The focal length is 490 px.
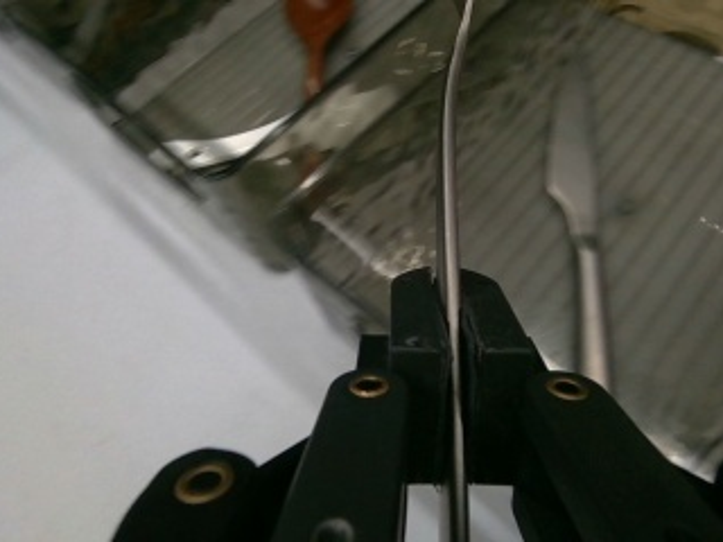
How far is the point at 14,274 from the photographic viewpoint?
0.839 feet

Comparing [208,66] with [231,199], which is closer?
[231,199]

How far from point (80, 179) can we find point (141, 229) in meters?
0.056

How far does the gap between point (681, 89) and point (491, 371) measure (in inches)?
9.84

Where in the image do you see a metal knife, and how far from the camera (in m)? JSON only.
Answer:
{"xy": [577, 204], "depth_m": 0.220}

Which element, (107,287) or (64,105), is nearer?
(107,287)

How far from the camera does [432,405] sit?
0.242 ft

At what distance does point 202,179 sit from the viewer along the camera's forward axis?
0.167 metres

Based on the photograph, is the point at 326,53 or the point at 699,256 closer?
the point at 699,256

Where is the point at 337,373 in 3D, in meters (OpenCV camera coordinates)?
(-0.010, 0.043, 0.205)

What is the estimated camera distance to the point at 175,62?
304 millimetres

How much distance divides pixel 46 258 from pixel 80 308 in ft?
0.128

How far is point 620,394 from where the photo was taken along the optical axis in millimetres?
186

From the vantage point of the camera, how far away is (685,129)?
9.12 inches

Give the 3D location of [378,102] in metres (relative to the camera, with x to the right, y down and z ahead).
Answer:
(0.007, -0.068, 0.198)

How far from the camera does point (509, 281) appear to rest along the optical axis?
0.212 m

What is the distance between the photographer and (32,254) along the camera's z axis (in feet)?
0.850

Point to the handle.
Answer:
(453, 170)

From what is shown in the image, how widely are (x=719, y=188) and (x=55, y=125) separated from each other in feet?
1.178
